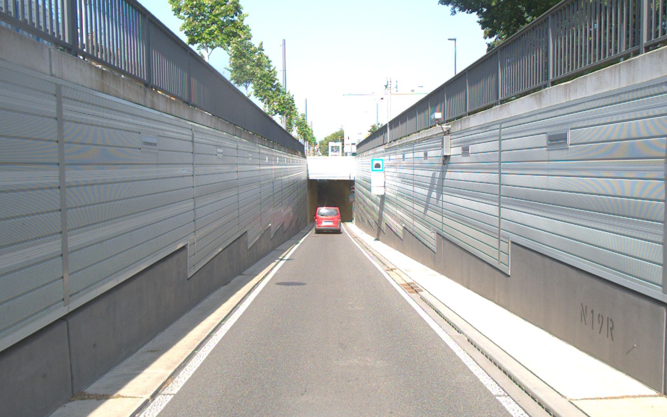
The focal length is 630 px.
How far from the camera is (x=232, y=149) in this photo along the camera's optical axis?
13859 millimetres

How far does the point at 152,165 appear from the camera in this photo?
7509mm

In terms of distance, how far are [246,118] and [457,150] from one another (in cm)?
712

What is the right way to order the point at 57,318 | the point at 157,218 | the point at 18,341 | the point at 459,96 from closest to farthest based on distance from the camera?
the point at 18,341 < the point at 57,318 < the point at 157,218 < the point at 459,96

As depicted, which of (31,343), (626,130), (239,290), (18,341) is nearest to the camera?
(18,341)

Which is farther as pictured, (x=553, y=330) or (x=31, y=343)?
(x=553, y=330)

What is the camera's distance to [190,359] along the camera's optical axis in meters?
6.57

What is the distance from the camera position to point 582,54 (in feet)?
24.2

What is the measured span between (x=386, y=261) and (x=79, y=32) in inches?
579

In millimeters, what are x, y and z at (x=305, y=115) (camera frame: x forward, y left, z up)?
(79348, 3521, 11042)

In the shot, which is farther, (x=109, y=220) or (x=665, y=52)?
(x=109, y=220)

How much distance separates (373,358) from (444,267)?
869 centimetres

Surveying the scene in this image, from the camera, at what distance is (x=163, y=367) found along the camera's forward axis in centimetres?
625

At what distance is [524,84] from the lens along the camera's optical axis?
31.4ft

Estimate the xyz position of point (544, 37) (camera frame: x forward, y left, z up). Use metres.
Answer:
(8.69, -2.92, 2.24)

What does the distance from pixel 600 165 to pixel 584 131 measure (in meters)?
0.57

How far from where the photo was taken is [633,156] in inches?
228

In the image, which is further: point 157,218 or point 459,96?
point 459,96

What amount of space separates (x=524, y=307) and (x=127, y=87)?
6.02m

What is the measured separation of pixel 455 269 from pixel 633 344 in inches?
316

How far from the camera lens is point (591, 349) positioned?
673 centimetres

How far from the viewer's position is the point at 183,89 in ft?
34.0

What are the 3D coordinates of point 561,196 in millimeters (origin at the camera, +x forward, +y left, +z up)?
(7510, -2720, 130)
